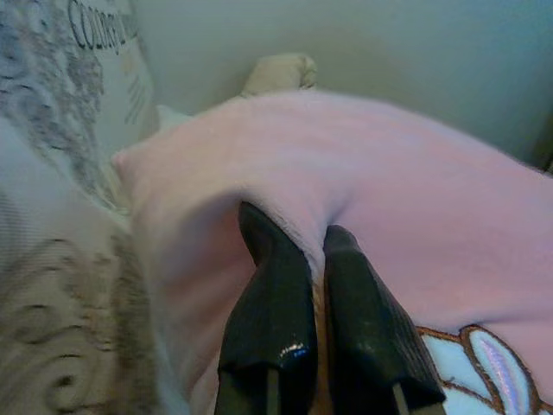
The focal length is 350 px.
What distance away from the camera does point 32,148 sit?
0.839 feet

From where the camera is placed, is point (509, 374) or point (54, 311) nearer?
point (509, 374)

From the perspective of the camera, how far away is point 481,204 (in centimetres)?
14.2

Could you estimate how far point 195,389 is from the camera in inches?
4.02

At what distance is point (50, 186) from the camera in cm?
26.3

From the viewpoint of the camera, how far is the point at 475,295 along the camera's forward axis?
111mm

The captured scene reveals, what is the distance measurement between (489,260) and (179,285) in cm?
10.7

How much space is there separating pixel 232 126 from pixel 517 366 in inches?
5.52

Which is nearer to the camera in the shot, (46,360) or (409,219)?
(409,219)

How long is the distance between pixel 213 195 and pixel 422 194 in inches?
3.26

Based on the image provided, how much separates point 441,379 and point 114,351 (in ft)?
0.781

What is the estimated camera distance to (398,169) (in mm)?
145

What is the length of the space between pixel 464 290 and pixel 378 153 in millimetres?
66

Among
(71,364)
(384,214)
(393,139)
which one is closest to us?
(384,214)

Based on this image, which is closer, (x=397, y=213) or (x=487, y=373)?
(x=487, y=373)

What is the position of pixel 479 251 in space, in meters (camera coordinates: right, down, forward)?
(0.071, 0.015, 0.124)

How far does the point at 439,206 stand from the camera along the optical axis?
13.5 centimetres

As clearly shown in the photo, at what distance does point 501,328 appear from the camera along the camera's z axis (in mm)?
106

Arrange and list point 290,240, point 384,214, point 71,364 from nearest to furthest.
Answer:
point 290,240
point 384,214
point 71,364

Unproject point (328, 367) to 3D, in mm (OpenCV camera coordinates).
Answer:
(9, 29, 65)

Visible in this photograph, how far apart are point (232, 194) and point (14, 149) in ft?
0.698

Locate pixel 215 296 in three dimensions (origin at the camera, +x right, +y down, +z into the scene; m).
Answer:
(-0.019, 0.027, 0.107)

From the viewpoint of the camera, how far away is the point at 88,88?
0.430m
